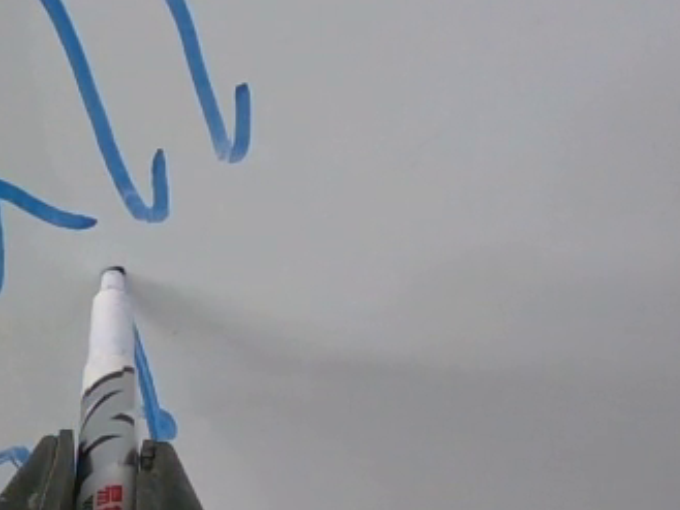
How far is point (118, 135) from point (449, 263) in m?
0.08

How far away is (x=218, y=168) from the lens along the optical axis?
0.580 ft

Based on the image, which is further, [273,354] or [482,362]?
[482,362]

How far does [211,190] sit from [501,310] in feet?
0.26

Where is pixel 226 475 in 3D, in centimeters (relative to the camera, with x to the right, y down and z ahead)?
(-2.7, 5.3, 21.2)

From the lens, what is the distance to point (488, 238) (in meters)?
0.21

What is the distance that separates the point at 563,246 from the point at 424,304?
1.36 inches

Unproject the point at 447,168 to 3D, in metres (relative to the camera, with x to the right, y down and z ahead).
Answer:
(0.021, -0.018, 0.199)

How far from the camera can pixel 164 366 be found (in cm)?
19.2

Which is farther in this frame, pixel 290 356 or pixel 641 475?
pixel 641 475

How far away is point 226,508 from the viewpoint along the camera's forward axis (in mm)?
217

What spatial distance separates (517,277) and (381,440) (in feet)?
0.17

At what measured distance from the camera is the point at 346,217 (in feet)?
0.63

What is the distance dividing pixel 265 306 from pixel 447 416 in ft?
0.21

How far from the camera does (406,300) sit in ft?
0.68

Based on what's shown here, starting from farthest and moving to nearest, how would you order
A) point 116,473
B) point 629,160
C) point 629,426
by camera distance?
point 629,426, point 629,160, point 116,473

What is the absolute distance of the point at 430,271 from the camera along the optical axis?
0.682 ft

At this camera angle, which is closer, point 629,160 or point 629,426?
point 629,160

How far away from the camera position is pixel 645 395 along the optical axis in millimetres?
256

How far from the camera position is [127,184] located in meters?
0.17

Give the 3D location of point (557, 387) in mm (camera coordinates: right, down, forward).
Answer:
(53, 34, 240)

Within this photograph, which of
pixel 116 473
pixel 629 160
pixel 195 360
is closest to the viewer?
pixel 116 473
